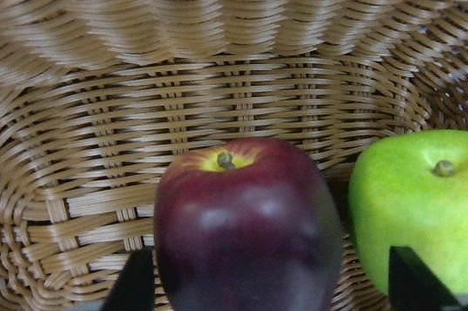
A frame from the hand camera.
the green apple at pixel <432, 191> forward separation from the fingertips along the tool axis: 0.6 centimetres
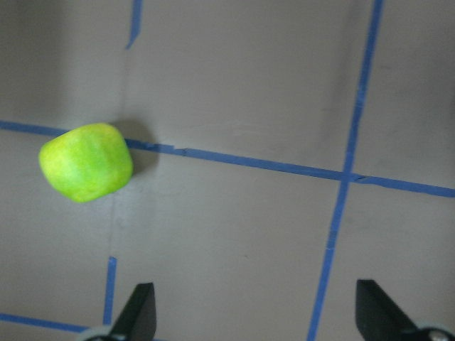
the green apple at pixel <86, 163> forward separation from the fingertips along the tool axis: 14.7 centimetres
